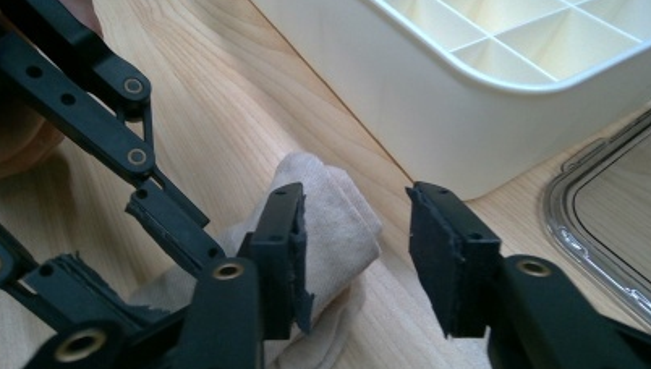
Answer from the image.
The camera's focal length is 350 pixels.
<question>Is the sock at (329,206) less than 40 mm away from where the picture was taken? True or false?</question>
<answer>False</answer>
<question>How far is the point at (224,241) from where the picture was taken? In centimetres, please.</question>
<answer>14.1 cm</answer>
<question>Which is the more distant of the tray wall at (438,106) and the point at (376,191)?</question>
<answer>The point at (376,191)</answer>
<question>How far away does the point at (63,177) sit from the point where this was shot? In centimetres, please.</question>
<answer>18.2 cm</answer>
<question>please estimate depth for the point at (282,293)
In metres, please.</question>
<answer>0.071 m</answer>
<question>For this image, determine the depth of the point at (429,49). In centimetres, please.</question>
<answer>12.1 cm</answer>
